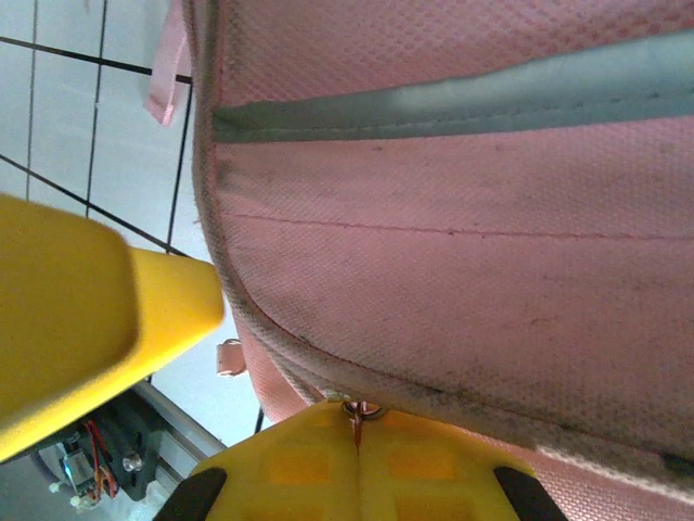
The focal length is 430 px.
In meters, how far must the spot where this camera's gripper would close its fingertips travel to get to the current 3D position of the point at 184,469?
0.241

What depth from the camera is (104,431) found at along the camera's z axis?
0.316 meters

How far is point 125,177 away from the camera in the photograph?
0.287m

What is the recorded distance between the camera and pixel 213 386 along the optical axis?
25.6cm

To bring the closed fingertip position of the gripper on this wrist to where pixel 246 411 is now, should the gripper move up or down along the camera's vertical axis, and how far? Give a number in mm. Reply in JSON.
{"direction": "down", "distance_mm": 49}

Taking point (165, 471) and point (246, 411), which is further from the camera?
point (165, 471)

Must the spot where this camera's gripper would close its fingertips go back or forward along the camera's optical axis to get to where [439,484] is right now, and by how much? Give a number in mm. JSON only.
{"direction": "back", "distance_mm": 34}

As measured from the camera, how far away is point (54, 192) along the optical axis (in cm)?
34.2

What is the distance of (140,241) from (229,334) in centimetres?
9.7

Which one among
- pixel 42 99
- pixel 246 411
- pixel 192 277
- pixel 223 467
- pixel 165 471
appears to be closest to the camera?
pixel 223 467

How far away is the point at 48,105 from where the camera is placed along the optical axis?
0.336 metres

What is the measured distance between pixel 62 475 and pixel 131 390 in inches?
5.46

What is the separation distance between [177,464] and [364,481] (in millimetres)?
274

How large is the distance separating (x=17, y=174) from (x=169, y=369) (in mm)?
250

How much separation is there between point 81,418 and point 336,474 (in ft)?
1.142

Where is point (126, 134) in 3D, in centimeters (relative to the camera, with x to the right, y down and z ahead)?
(-14.6, -8.7, 28.1)

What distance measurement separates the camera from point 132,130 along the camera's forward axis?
10.92 inches

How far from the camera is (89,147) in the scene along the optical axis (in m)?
0.308

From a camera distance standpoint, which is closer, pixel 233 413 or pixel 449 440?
pixel 449 440

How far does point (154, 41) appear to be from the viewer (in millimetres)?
257

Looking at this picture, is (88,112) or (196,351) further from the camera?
(88,112)

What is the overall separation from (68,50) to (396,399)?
36.4 cm

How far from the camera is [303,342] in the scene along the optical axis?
8.8cm

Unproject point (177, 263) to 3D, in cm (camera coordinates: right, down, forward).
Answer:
(-4.0, 0.0, 10.1)

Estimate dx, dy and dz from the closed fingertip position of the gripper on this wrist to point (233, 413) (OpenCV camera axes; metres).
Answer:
(-0.068, 0.051, 0.155)

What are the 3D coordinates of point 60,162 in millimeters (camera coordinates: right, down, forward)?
(-225, -81, 333)

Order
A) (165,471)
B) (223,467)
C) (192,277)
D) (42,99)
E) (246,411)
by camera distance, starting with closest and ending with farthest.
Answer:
(223,467)
(192,277)
(246,411)
(165,471)
(42,99)
